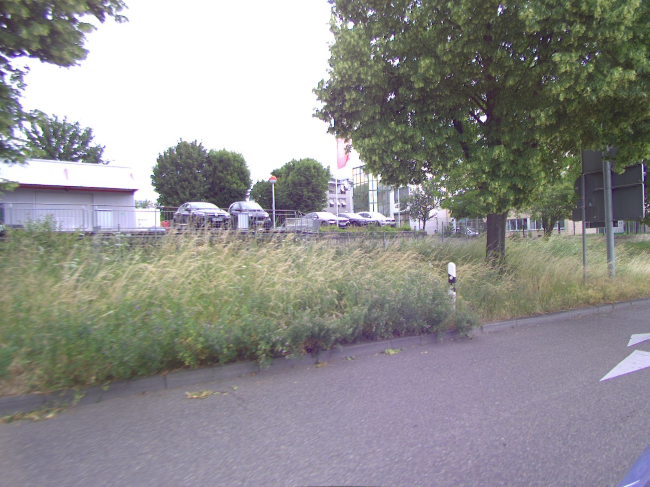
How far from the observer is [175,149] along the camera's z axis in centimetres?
5818

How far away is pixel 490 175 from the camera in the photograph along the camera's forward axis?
8.34m

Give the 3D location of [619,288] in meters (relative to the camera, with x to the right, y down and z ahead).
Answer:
(7.71, 1.12, 10.21)

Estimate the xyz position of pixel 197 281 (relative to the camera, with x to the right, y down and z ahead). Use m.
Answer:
(-1.81, 0.52, 5.84)

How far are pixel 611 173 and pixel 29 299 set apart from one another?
1567 centimetres

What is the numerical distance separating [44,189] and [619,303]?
1530 inches

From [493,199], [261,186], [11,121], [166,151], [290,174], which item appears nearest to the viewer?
[11,121]

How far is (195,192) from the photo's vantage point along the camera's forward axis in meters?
55.9

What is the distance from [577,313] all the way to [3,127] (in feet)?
34.3

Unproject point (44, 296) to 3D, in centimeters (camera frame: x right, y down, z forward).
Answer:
(-345, 62, 515)

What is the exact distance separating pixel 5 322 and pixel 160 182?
54.3 meters

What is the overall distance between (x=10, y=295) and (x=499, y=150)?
8.11m

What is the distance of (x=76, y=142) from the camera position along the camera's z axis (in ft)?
169

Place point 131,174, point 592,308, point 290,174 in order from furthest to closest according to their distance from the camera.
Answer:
point 290,174 > point 131,174 > point 592,308

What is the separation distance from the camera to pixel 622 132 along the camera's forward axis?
9734 mm

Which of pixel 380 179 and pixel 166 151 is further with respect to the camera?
pixel 166 151

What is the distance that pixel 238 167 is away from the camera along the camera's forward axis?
60.7 meters

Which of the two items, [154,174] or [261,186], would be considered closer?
[154,174]

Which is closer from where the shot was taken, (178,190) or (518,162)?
(518,162)

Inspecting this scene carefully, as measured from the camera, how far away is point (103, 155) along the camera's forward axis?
53.8 meters

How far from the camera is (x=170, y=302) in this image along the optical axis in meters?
5.15

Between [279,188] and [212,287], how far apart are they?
184 feet

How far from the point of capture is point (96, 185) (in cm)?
3319
